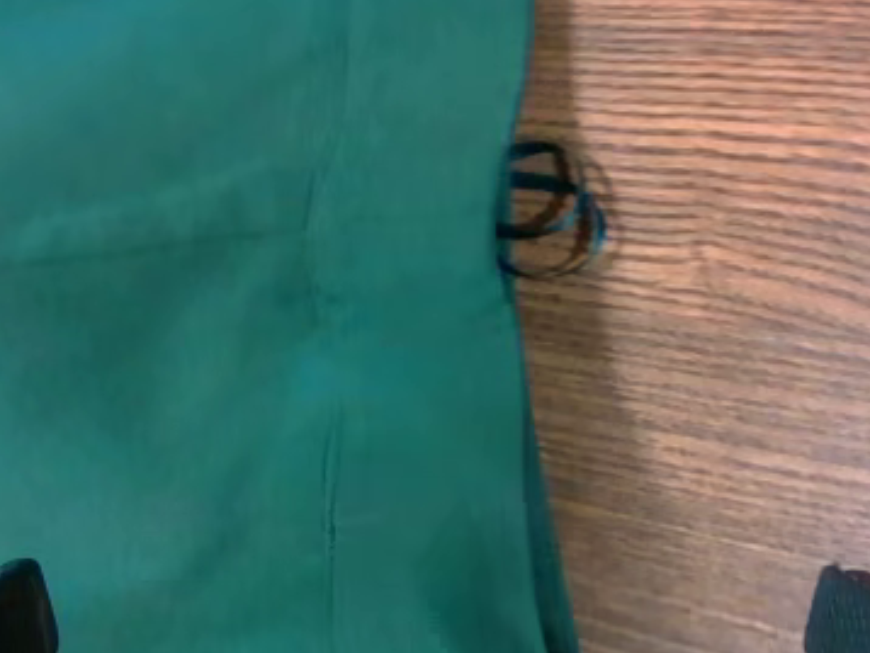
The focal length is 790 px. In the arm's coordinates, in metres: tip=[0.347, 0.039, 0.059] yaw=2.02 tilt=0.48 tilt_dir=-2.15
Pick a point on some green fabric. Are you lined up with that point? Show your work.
Green fabric: pixel (98, 309)
Where the gripper would land: (538, 476)
Error right in the image ~ -0.108 m
Error up in the image ~ 0.033 m
Image right, in the arm's axes = (cos(yaw), sin(yaw)) = (cos(2.02), sin(2.02)) = (-0.434, 0.901)
Image up, in the arm's axes = (-sin(yaw), cos(yaw)) = (-0.901, -0.434)
Move = error right * image right + error up * image up = -0.108 * (-0.434, 0.901) + 0.033 * (-0.901, -0.434) = (0.017, -0.112) m
Goal = tip + move = (0.347, 0.039) + (0.017, -0.112) = (0.364, -0.073) m
Distance to move = sqrt(0.017**2 + (-0.112)**2) = 0.113 m
Lined up (within 0.02 m)? 0.113 >= 0.02, so no
